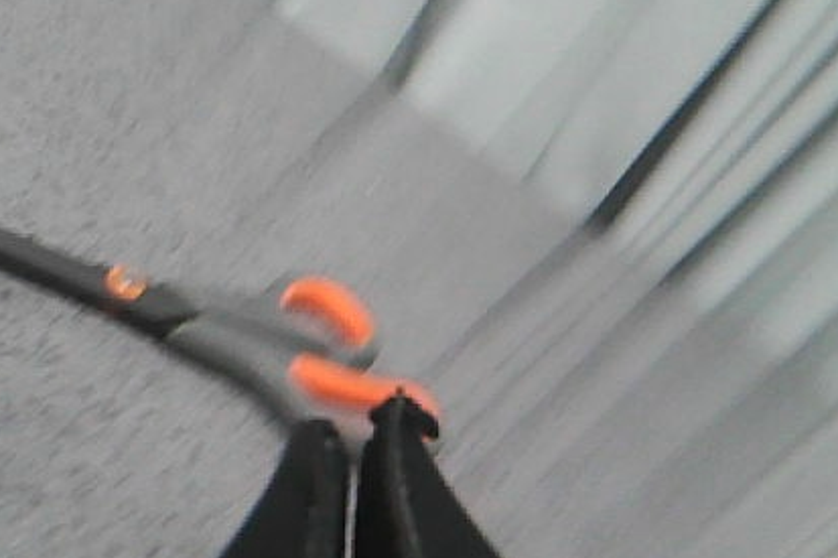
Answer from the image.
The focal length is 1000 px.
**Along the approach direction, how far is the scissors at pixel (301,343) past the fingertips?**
Estimated 18.5 cm.

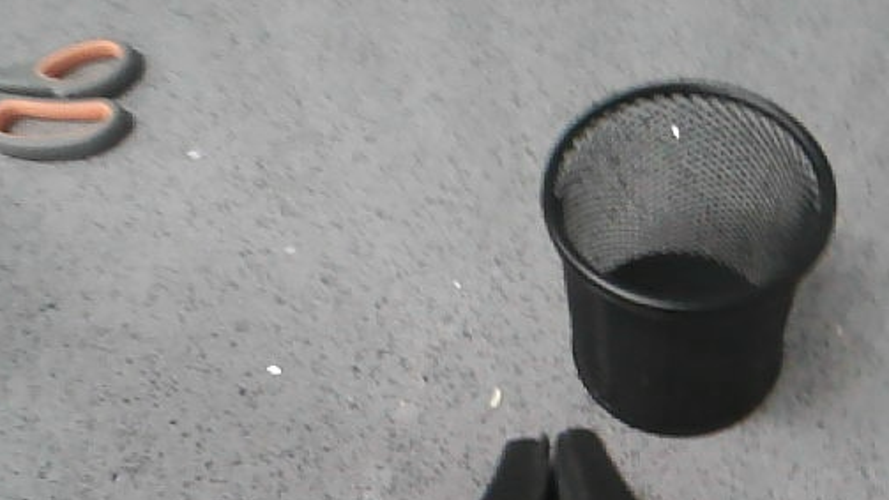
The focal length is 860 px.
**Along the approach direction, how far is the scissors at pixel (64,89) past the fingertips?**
Estimated 35.4 cm.

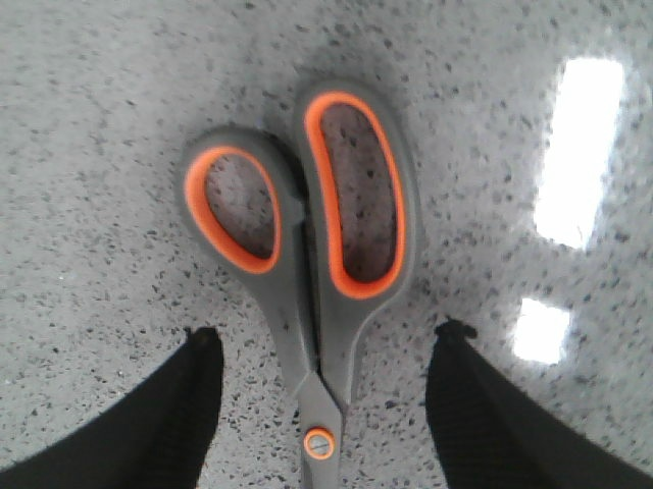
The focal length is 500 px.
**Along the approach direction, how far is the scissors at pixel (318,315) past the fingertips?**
Estimated 5.1 cm.

